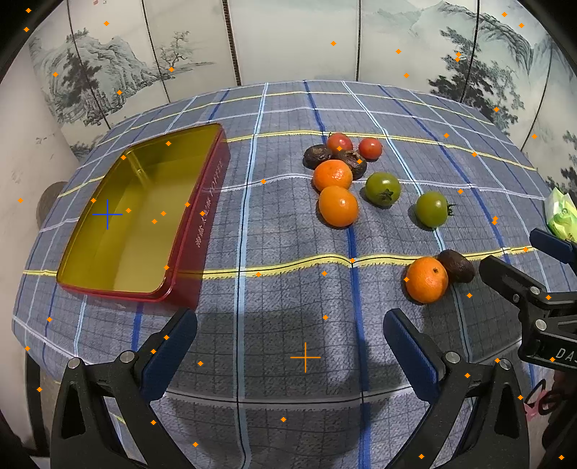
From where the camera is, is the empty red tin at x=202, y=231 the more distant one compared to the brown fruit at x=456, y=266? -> Yes.
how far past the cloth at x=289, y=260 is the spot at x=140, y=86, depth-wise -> 22.9in.
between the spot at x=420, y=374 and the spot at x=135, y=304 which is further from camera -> The spot at x=135, y=304.
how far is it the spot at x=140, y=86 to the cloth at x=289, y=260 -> 52.1in.
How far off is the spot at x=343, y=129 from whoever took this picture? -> 12.2in.
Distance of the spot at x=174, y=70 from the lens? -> 28.2in.
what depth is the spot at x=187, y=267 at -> 6.2in.
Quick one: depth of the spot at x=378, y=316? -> 6.1in.
